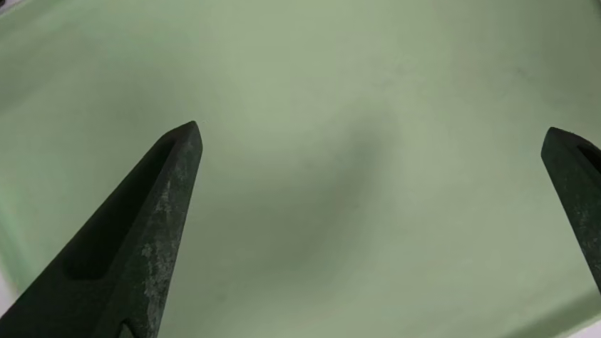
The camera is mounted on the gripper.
[INFO] point column 113, row 33 depth estimate (centimeters): 24.6
[INFO] point column 238, row 300 depth from viewpoint (centimeters): 23.5
[INFO] 3D dist point column 238, row 300 to point column 260, row 334 (centimeters): 2.0
